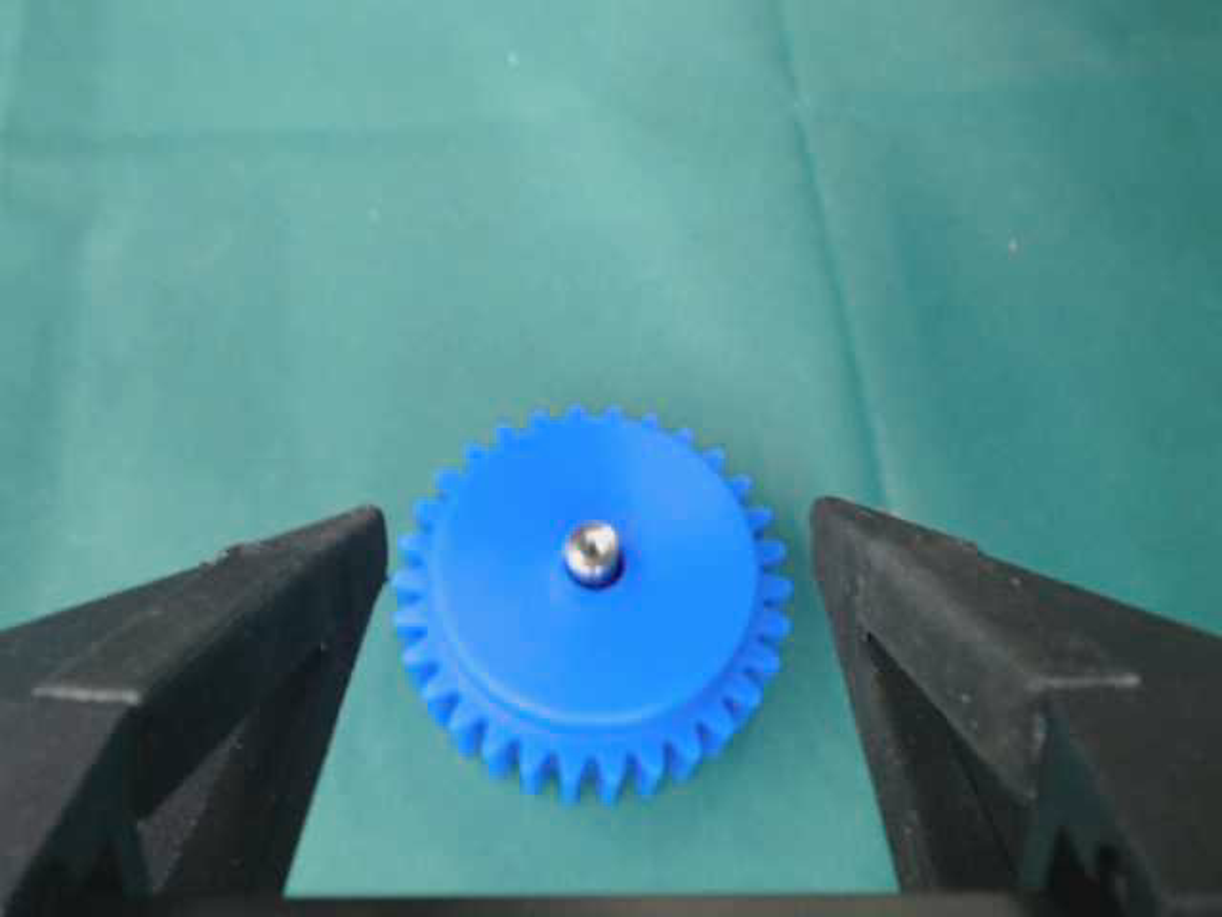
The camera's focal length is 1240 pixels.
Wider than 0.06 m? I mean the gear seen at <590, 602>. yep
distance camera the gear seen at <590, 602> about 11 in
